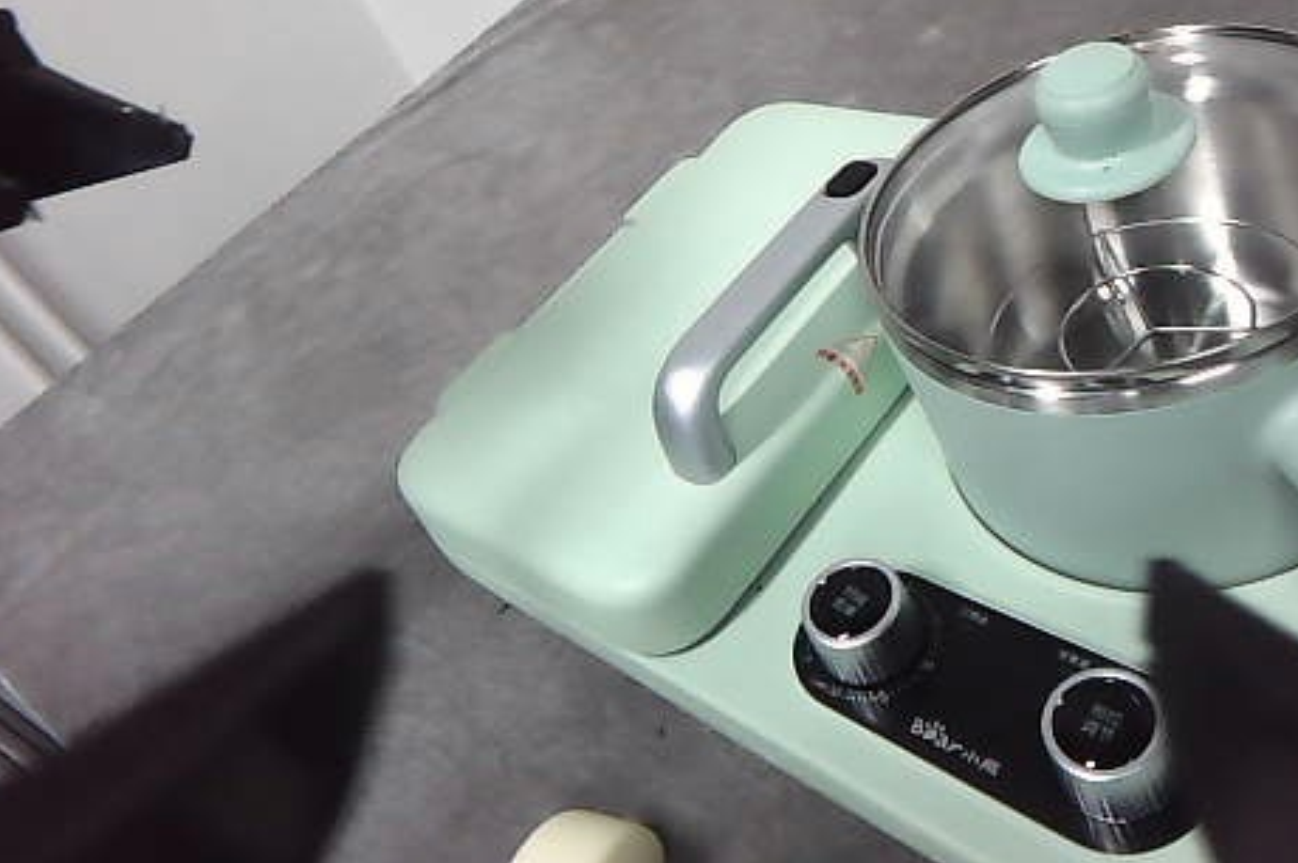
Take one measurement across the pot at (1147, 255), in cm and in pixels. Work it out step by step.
True size: about 17.4 cm
Edge pixels: (1115, 585), (1264, 29)
Size in pixels = sqrt((1264 - 1115)^2 + (585 - 29)^2) = 576 px
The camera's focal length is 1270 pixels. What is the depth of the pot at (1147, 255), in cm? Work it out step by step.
Distance from the camera = focal length * true size / size in pixels = 1270 * 17.4 / 576 = 38.4 cm
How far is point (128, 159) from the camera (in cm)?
34.4
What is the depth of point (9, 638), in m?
0.666
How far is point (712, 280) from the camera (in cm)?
51.0
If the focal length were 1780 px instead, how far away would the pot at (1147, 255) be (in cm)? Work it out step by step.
Distance from the camera = focal length * true size / size in pixels = 1780 * 17.4 / 576 = 53.8 cm
